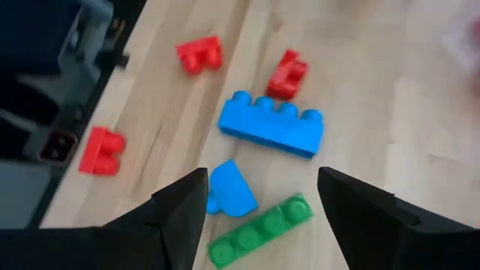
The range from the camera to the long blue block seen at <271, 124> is 30.2 centimeters.
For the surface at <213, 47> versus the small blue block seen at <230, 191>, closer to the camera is the small blue block seen at <230, 191>.
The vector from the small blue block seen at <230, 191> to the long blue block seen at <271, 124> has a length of 9.5 centimeters.
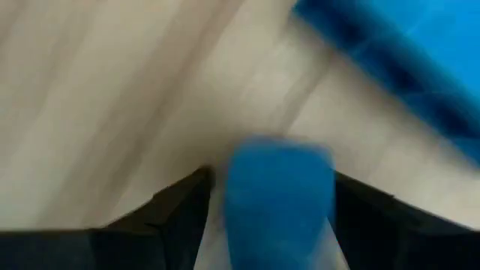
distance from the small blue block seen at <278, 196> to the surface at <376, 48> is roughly 6.6 centimeters
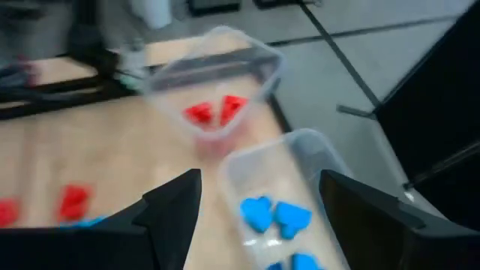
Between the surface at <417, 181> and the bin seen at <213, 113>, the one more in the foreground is the bin seen at <213, 113>.
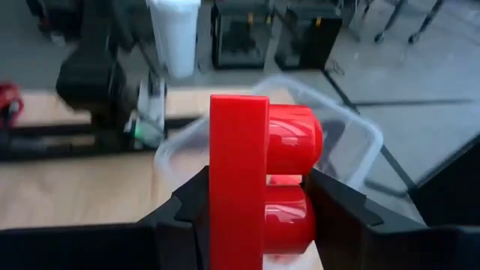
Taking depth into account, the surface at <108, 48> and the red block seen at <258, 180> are 34.8 centimeters apart.
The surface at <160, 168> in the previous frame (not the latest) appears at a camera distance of 50.5 centimeters.
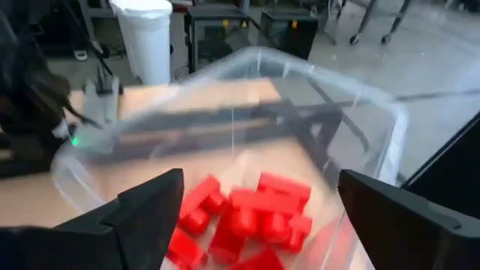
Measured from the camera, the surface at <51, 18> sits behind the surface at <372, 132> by 166.4 centimeters.
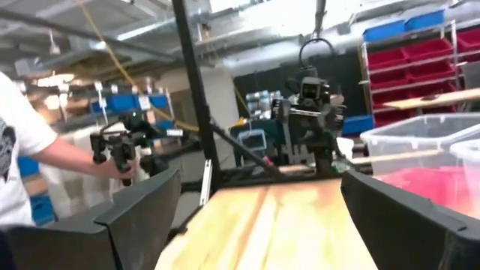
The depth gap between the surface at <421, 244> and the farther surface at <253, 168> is 85.1 centimeters.
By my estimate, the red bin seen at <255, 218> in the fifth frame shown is 24.4 centimeters from the camera.
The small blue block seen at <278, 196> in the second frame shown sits 8.9 centimeters from the camera.
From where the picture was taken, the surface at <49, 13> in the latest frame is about 336.3 centimeters away.
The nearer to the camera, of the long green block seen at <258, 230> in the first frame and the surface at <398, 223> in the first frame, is the surface at <398, 223> in the first frame.
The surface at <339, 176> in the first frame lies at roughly 9.3 centimeters from the camera.
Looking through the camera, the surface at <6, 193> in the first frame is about 33.7 centimeters away.
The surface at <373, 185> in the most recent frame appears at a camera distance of 8.7 centimeters.
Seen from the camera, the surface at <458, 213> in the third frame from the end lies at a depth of 114.3 centimeters.
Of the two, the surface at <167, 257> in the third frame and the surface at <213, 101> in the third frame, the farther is the surface at <213, 101> in the third frame.
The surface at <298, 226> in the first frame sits 29.2 centimeters from the camera.
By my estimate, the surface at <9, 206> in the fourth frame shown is 34.2 centimeters from the camera.
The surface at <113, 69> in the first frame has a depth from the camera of 39.4 centimeters.
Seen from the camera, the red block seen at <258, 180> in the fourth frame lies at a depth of 7.3 centimeters.
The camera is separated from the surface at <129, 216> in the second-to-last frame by 6.4 centimeters.
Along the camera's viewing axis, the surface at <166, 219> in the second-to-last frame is 8.6 centimeters out.
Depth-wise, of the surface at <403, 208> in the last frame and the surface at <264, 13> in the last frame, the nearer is the surface at <403, 208> in the last frame.
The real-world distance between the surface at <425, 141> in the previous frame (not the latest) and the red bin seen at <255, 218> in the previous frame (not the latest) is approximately 209.8 centimeters.
